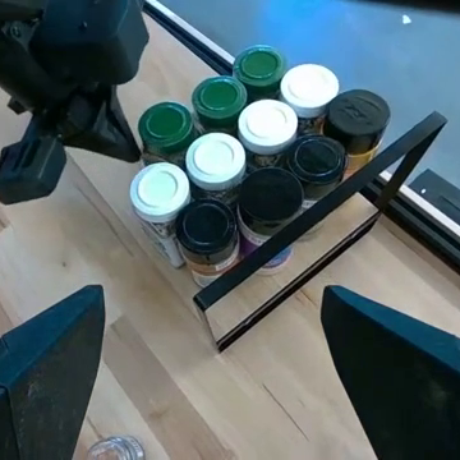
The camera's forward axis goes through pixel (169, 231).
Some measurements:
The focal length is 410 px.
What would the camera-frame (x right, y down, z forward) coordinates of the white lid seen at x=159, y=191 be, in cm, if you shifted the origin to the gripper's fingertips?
(-2.4, -4.9, 19.6)
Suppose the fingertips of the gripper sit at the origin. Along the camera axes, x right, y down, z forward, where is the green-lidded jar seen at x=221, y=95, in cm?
(2.6, -12.9, 22.4)
